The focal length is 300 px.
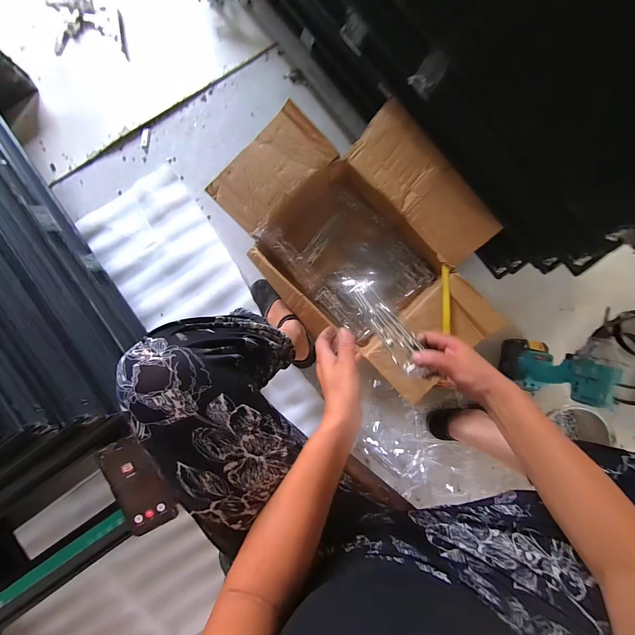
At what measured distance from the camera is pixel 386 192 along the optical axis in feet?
2.15

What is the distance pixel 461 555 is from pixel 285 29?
1150 millimetres

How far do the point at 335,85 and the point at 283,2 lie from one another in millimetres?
216

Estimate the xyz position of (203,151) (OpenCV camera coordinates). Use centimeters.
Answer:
(-31.1, -45.2, 81.9)

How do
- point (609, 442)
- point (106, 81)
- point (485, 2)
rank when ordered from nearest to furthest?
point (485, 2), point (609, 442), point (106, 81)

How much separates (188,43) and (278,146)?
51.7 centimetres

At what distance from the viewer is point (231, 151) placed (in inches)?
32.60

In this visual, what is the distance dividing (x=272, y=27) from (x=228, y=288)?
2.263 ft

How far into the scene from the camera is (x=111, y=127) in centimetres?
82.4

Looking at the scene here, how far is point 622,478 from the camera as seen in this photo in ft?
1.37

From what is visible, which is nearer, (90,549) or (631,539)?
(631,539)

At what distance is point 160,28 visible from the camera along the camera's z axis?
0.83 metres

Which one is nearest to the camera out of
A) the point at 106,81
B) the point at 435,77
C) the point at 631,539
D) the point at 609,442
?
the point at 631,539

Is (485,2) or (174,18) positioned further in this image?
(174,18)

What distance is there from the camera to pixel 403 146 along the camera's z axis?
2.035ft

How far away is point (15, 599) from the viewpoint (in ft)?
1.66

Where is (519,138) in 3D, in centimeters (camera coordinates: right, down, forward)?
(27.5, -24.4, 40.8)

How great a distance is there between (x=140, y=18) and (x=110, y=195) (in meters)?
0.50

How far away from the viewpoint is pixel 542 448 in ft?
1.20

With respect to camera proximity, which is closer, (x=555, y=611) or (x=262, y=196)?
(x=555, y=611)

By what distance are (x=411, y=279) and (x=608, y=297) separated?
537mm

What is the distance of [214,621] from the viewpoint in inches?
11.14

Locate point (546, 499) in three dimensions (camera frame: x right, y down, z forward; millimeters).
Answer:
(277, 220, 364)
